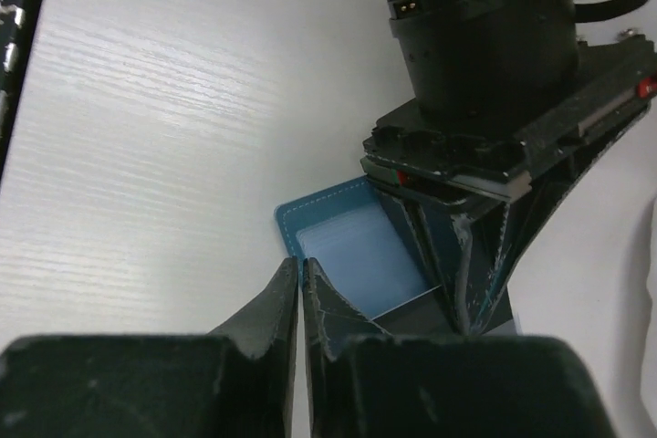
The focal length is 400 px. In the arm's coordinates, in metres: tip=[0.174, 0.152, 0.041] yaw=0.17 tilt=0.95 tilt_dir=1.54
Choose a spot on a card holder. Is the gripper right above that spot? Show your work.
Card holder: at (329, 224)
Spot straight below the gripper: (279, 259)
Error right in the image ≈ 0.022 m
Error up in the image ≈ 0.016 m
Image right, in the arm's axes = (cos(yaw), sin(yaw)) = (cos(0.17), sin(0.17)) = (0.986, 0.169)
Image up, in the arm's axes = (-sin(yaw), cos(yaw)) = (-0.169, 0.986)
Move = error right * image right + error up * image up = 0.022 * (0.986, 0.169) + 0.016 * (-0.169, 0.986) = (0.019, 0.019) m
Goal = tip + move = (0.174, 0.152) + (0.019, 0.019) = (0.193, 0.171) m
Length of the move = sqrt(0.019^2 + 0.019^2) = 0.027 m
Lined up (within 0.02 m)? 0.027 >= 0.02, so no
